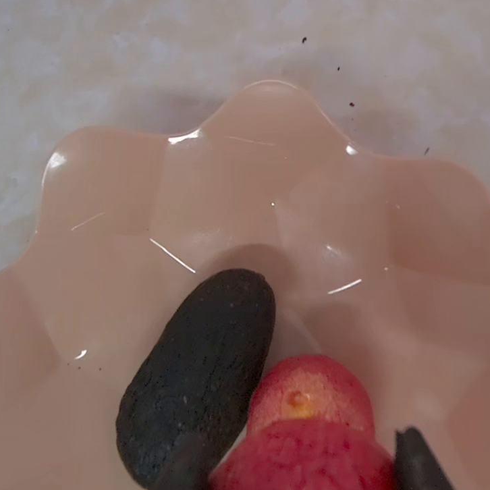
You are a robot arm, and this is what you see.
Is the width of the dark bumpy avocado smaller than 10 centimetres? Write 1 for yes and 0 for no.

1

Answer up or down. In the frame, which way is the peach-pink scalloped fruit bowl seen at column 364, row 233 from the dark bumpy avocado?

up

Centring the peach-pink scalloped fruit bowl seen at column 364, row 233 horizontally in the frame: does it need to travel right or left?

left

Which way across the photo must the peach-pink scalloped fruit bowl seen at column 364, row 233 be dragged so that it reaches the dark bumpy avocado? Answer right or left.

left

